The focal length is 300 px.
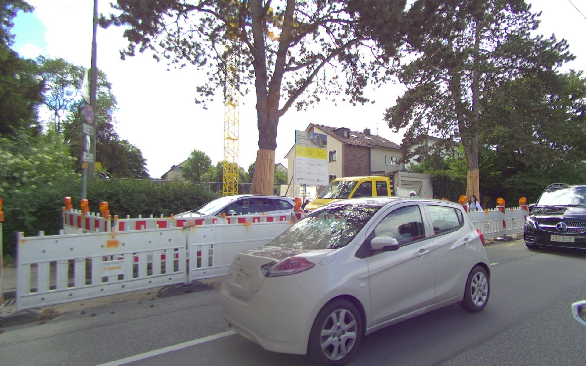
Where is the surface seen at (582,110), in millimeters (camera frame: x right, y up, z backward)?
(25290, 6348, -26428)

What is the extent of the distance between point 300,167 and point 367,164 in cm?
2251

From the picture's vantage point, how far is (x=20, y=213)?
6.85 meters

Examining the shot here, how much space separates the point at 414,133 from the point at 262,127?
1571cm

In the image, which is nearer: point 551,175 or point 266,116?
point 266,116

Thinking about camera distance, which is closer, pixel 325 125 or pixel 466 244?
pixel 466 244

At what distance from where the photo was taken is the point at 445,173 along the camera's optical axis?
25171 mm

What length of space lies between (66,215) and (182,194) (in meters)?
3.85

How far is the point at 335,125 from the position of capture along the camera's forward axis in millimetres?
41065

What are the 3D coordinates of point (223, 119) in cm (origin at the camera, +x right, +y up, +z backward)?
(-1046, 934, -4406)

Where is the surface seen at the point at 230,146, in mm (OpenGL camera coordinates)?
(-9544, 5472, -44658)

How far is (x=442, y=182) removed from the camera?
1004 inches

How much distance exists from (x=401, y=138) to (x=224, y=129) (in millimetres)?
28431

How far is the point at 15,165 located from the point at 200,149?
205 ft

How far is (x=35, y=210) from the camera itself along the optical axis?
7886 mm

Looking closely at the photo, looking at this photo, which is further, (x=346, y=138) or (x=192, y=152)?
(x=192, y=152)

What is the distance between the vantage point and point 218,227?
5501mm

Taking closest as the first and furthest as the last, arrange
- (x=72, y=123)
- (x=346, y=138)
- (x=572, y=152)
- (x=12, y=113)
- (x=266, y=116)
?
(x=266, y=116), (x=12, y=113), (x=572, y=152), (x=346, y=138), (x=72, y=123)

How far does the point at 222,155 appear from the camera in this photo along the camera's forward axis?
43934 mm

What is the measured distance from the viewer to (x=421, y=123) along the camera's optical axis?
2581 centimetres

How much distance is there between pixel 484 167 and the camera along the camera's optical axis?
28053 mm

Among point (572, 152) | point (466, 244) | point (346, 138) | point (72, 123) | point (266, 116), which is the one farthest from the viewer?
point (72, 123)

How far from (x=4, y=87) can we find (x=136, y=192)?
58.8 feet
